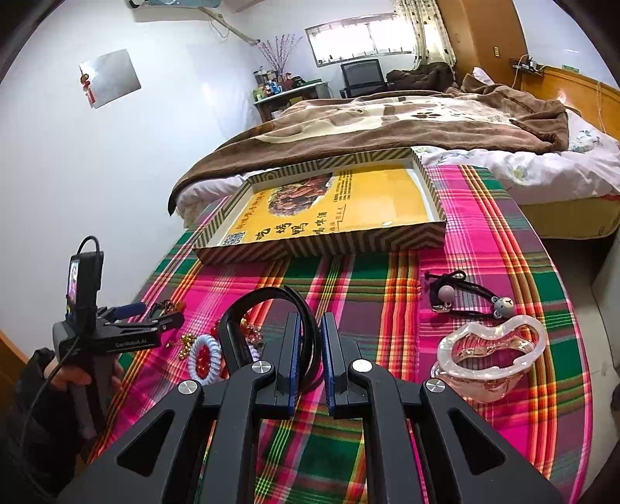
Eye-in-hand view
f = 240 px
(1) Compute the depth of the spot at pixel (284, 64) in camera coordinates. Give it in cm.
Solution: Depth: 207.6 centimetres.
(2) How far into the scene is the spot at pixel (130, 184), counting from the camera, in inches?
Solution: Looks like 42.7 inches.
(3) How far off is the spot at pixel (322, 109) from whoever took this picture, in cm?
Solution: I'd say 113.8 centimetres.
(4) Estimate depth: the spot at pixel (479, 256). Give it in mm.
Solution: Its depth is about 201 millimetres.
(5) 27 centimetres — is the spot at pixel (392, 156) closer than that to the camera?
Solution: No
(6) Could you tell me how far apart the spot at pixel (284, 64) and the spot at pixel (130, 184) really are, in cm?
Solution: Straight line: 222.9 centimetres.
